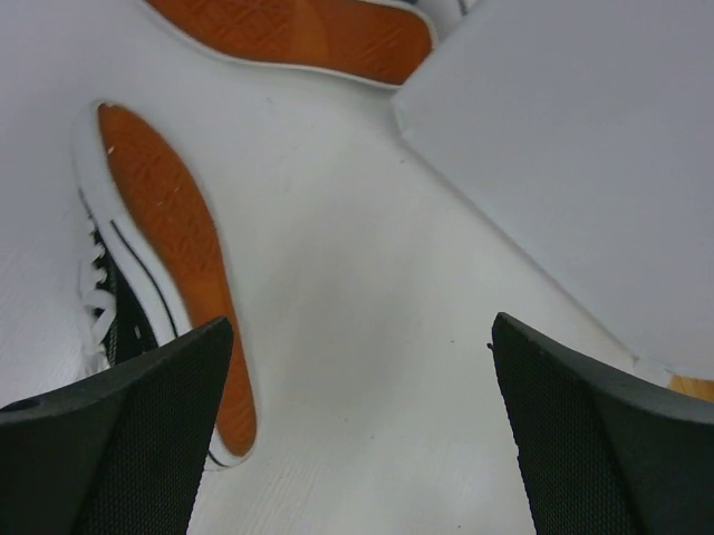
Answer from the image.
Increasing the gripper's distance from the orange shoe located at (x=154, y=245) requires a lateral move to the right.
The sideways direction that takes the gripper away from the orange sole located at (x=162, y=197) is right.
